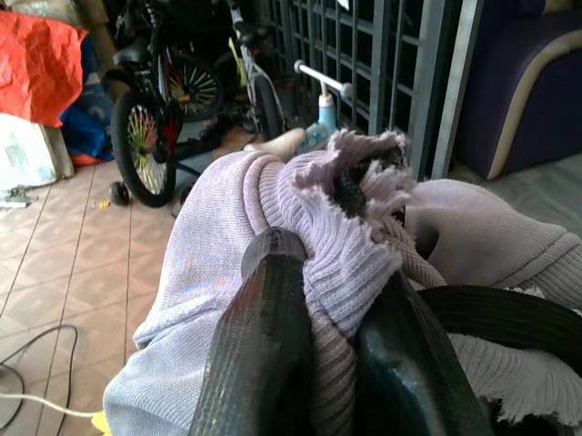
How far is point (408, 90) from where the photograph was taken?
40.66 inches

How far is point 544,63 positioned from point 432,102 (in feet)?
1.144

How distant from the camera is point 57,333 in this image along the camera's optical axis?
1035 millimetres

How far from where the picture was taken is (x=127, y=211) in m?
1.412

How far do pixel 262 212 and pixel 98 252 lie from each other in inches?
52.25

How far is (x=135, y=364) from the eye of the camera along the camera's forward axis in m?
0.118

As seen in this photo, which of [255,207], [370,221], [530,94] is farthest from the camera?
[530,94]

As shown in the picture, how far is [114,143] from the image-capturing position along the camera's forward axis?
1.146 metres

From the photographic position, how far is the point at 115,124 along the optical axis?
1152 mm

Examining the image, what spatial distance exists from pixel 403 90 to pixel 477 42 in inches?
11.26

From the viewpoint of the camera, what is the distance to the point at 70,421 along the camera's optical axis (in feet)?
2.831

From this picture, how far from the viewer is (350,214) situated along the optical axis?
0.232 feet

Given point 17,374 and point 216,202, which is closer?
point 216,202

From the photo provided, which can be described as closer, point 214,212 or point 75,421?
point 214,212

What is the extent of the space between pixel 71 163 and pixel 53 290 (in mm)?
721

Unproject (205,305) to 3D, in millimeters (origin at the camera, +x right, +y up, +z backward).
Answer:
(-26, -28, -111)

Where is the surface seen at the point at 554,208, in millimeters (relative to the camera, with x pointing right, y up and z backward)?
(790, 16, -1102)

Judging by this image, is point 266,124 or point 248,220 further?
point 266,124

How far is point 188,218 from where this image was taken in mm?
121

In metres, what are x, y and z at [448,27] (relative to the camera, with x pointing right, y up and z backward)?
(0.397, 0.468, -0.924)

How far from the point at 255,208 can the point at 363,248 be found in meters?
0.051

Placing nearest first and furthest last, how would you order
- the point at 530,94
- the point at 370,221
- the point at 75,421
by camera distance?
1. the point at 370,221
2. the point at 75,421
3. the point at 530,94

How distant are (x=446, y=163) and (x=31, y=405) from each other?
1.289m
